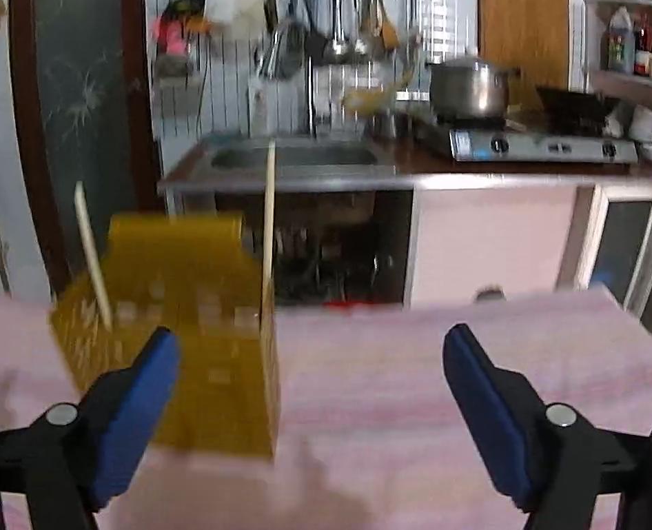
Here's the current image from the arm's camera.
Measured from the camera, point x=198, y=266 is 31 centimetres away.
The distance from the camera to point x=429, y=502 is 26 centimetres.
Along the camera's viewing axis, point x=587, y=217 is 111 centimetres out.
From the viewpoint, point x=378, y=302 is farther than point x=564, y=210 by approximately 23 centimetres.
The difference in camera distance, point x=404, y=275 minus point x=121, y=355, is 88 centimetres.
